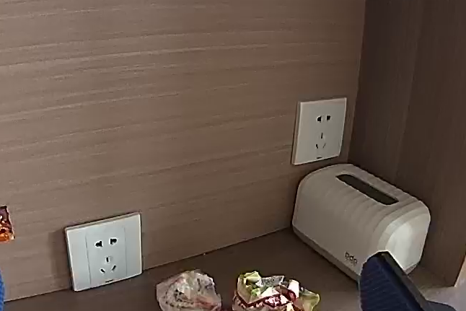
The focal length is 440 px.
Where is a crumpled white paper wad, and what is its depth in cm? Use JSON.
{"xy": [188, 293], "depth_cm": 43.5}
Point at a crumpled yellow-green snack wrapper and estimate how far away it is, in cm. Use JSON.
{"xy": [273, 304], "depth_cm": 39.6}
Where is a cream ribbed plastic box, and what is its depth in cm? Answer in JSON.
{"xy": [360, 219], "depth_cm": 47.9}
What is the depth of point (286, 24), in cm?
49.7
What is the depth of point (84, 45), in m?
0.403
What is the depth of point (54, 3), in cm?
37.7
